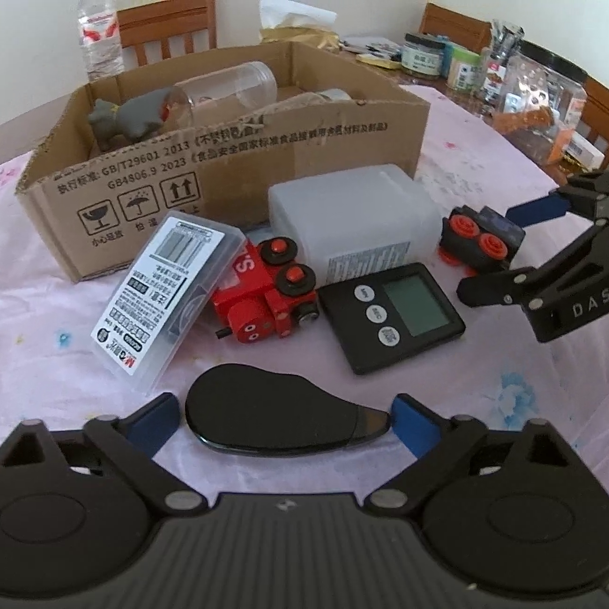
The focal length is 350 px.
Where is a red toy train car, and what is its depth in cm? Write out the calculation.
Pixel: (267, 294)
Edge pixels: (210, 298), (315, 281)
Span in the image = √((315 − 210)² + (298 − 281)²) = 106 px
Real span ≈ 4.8 cm
Distance from the camera = focal length × real span ÷ span in the image = 350 × 4.8 ÷ 106 = 15.8 cm
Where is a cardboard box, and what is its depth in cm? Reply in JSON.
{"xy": [215, 172], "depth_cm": 17.4}
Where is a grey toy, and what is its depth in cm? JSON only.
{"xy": [137, 119], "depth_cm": 24.4}
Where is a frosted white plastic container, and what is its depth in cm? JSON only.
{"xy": [353, 223], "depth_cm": 16.8}
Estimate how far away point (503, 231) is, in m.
0.185
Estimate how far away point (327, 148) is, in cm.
18.5
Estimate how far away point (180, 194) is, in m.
0.176
